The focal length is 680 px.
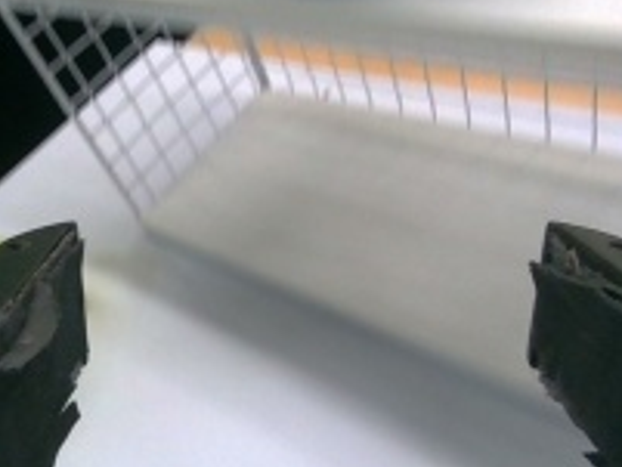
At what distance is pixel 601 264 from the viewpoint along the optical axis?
88mm

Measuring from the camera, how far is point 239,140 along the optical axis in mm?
502

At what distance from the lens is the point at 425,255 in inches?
14.95

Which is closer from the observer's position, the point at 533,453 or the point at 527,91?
the point at 533,453

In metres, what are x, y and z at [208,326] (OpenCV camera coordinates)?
(-0.063, 0.057, 0.407)

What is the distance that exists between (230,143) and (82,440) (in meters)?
0.24

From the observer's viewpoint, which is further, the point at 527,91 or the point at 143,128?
the point at 143,128

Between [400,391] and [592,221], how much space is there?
0.13m

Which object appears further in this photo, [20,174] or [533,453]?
[20,174]

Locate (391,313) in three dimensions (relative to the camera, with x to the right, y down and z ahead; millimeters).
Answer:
(42, 42, 360)

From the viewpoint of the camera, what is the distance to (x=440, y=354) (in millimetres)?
337

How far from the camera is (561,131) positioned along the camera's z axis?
41.4 centimetres

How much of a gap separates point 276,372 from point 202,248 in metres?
0.10

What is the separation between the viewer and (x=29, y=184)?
567mm

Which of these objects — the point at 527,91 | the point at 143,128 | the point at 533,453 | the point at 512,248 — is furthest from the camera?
the point at 143,128

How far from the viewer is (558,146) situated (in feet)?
1.33

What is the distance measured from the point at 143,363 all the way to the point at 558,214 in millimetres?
251

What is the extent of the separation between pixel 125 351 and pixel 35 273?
34.6 cm

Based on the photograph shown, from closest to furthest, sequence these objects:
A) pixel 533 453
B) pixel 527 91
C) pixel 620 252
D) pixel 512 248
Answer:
pixel 620 252 < pixel 533 453 < pixel 512 248 < pixel 527 91

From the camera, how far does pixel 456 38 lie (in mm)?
198

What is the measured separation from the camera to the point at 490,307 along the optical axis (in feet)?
1.14

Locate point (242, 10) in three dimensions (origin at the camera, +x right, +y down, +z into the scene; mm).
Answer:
(-24, -79, 237)

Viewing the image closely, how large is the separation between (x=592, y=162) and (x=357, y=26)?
0.23 m
